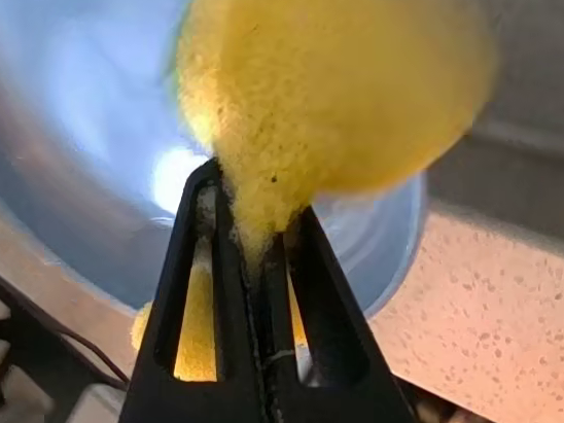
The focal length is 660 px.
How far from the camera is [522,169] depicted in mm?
486

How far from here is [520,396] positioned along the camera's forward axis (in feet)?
1.202

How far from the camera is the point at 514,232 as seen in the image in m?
0.355

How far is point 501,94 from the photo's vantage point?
542mm

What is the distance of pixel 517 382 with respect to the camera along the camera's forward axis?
366mm

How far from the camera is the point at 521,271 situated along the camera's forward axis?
0.356 m

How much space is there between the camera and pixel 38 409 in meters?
0.544

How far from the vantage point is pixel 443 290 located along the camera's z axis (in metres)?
0.375
